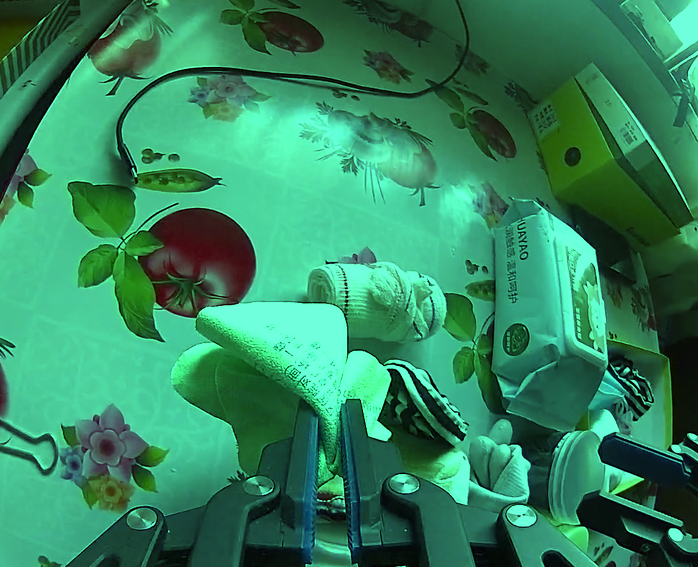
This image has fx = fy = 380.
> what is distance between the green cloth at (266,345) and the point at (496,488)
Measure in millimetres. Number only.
176
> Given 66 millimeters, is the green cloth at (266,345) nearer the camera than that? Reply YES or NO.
NO.
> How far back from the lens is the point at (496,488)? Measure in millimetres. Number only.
195
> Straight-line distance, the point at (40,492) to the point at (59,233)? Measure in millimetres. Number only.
146
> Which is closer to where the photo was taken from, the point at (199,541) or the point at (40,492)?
point at (199,541)
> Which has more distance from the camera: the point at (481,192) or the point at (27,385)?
point at (481,192)
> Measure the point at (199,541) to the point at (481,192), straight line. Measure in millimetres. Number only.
345
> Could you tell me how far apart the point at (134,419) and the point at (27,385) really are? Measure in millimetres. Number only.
65
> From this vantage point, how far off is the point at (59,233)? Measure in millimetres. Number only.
170
